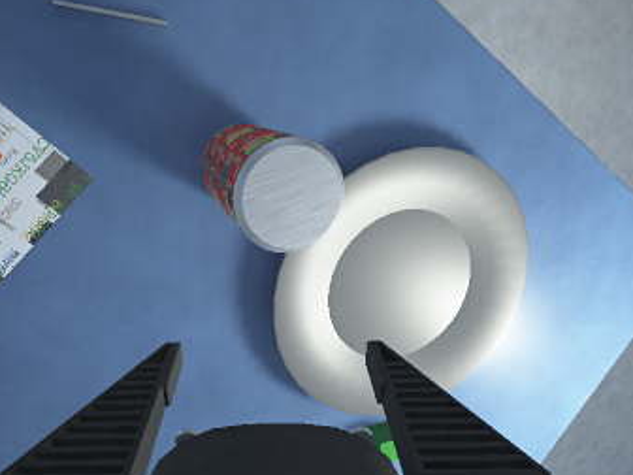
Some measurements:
Looking at this photo, what's the depth of the plate seen at x=404, y=276? Round it. 0.45 meters
Measure the straight-line distance from the can seen at x=274, y=185 to the cube seen at x=383, y=440. Round it. 0.34 meters
the cube seen at x=383, y=440 or the can seen at x=274, y=185 nearer to camera the can
Depth reading at pixel x=341, y=308? Round it. 0.43 meters
How far away does pixel x=204, y=91 sit from the point where this was shot? Round it. 0.34 meters
